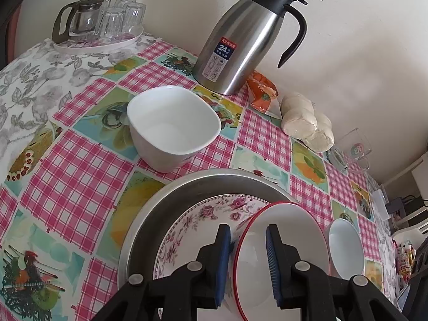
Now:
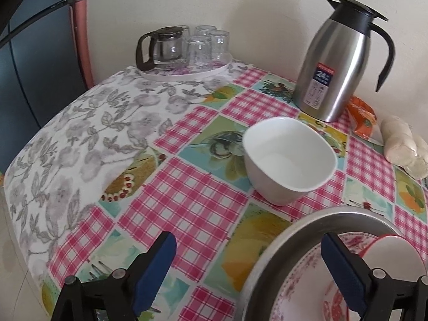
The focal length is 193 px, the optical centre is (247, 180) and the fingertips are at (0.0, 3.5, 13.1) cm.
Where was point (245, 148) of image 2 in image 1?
[129, 116]
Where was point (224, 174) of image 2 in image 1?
[113, 144]
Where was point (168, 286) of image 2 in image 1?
[66, 261]
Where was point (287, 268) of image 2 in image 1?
[164, 230]
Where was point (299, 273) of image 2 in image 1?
[178, 235]
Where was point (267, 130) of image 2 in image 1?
[153, 99]
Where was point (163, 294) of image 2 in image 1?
[64, 270]
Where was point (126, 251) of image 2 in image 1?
[28, 230]
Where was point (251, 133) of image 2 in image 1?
[137, 102]
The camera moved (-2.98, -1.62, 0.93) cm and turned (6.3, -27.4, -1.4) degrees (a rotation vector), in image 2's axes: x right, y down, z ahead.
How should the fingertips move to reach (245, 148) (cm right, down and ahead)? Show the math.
Same point in image 1: (129, 116)
Lens distortion: too large to triangulate
Depth by eye ≈ 20.6 cm
Right of the camera = (x - centre x) * depth / focal length = (245 - 247) * 20.6 / 193 = -0.2 cm
Down from the camera = (y - centre y) * depth / focal length = (148 - 180) * 20.6 / 193 = -3.4 cm
From the fingertips = (right, down, depth) - fingertips = (-0.2, -3.4, 20.6) - (0.0, 3.5, 13.1) = (-0.2, -6.9, 7.5) cm
Between the fingers? no
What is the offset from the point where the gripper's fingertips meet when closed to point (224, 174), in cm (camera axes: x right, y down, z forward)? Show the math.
Same point in image 1: (113, 144)
Lens distortion: too large to triangulate
Depth by eye ≈ 25.9 cm
Right of the camera = (x - centre x) * depth / focal length = (224 - 247) * 25.9 / 193 = -3.1 cm
Down from the camera = (y - centre y) * depth / focal length = (174 - 180) * 25.9 / 193 = -0.8 cm
From the fingertips = (right, down, depth) - fingertips = (-3.1, -0.8, 25.9) - (0.0, 3.5, 13.1) = (-3.1, -4.3, 12.8) cm
Between the fingers? no
